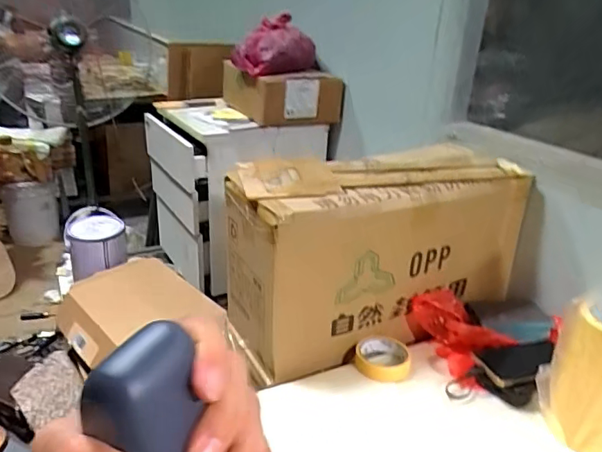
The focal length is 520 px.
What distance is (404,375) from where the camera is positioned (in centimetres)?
82.6

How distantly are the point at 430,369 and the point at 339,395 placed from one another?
15.2 cm

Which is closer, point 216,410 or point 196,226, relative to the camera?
point 216,410

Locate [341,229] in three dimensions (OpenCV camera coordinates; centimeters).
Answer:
(5.9, 0.6, 76.3)

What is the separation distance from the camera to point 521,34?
3.789ft

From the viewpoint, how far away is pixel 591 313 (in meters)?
0.681

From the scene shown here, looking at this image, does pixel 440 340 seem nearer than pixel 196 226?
Yes

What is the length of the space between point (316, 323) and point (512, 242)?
1.254 feet

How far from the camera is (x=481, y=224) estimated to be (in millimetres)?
882

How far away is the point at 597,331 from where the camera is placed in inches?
25.94

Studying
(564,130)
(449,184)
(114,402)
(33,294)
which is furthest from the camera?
(33,294)

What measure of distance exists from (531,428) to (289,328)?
0.376 meters

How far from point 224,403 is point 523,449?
669 mm

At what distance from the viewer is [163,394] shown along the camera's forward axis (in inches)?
7.21

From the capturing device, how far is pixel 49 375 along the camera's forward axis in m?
1.216

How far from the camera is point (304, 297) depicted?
803 mm

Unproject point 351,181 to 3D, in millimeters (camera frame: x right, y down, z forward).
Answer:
(82, -72, 849)

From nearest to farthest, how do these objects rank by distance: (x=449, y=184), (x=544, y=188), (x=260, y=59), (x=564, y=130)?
(x=449, y=184), (x=544, y=188), (x=564, y=130), (x=260, y=59)

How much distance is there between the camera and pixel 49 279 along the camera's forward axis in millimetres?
2492

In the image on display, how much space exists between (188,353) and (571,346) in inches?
25.74

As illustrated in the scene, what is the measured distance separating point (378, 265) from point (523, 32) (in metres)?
0.695

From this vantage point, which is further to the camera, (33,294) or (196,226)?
(33,294)

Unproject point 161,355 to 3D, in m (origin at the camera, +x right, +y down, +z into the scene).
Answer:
(-0.051, 0.047, 0.184)
